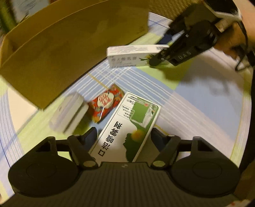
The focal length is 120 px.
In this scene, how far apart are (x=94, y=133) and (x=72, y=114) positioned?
0.115 feet

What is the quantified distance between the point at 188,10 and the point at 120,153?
26.6 centimetres

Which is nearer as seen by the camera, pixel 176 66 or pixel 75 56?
pixel 75 56

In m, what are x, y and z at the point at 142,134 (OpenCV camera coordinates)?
(0.024, 0.044, 0.155)

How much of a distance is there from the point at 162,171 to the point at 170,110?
131mm

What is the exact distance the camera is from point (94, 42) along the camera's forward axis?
0.196m

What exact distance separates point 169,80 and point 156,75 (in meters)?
0.024

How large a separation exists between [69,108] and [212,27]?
200 millimetres

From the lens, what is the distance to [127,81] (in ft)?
0.663

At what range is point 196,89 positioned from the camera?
188mm

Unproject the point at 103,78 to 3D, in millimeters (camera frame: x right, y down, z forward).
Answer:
(-38, -40, 208)

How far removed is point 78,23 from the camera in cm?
14.3

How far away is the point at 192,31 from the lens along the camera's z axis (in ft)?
0.386

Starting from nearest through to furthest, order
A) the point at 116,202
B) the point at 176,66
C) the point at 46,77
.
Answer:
the point at 116,202
the point at 46,77
the point at 176,66

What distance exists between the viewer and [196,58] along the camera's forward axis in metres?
0.229

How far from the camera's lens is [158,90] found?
190 mm

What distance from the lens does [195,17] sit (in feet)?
0.401

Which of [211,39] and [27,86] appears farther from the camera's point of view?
[27,86]

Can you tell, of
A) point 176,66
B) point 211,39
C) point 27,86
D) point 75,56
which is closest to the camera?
point 211,39

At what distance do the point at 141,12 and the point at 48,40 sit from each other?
21.4cm

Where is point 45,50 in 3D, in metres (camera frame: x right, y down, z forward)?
(-0.113, -0.072, 0.131)

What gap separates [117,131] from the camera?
0.516 ft

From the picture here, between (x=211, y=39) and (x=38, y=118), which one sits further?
(x=38, y=118)
